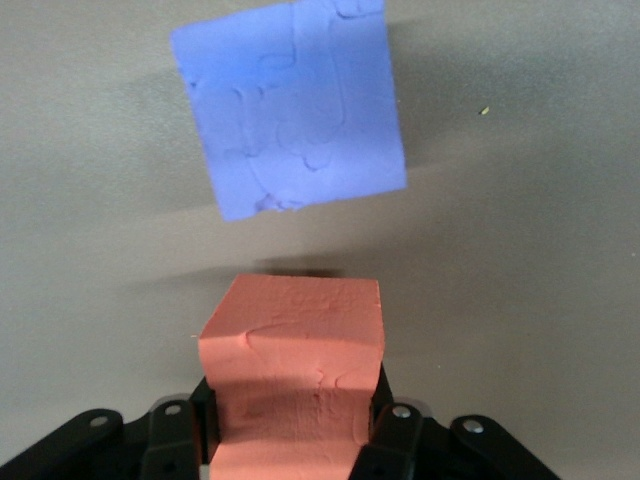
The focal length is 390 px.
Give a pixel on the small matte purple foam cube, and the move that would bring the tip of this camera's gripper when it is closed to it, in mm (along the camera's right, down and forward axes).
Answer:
(291,104), offset (1, -104, -50)

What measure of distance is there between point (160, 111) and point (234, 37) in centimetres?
7.8

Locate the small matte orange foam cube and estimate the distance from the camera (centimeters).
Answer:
(295, 385), 12.6 centimeters

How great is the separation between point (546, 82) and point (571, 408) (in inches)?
7.35

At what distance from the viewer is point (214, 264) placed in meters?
0.195

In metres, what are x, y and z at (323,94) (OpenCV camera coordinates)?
(0.000, -0.044, 0.114)

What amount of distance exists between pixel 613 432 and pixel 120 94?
1.079 ft

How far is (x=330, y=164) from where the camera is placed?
121 mm

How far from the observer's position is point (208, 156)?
11.8cm

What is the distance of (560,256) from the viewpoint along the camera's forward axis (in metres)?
0.196

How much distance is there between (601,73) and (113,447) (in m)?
0.228

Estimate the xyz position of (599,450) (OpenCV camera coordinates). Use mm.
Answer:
(173, 129, 241)

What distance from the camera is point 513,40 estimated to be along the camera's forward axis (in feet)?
0.530

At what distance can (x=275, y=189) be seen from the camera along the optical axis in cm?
12.3

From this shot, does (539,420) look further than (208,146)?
Yes

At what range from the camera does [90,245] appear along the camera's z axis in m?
0.191

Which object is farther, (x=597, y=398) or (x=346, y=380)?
(x=597, y=398)

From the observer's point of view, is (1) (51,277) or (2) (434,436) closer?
(2) (434,436)

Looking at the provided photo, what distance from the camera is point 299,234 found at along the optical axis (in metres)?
0.190
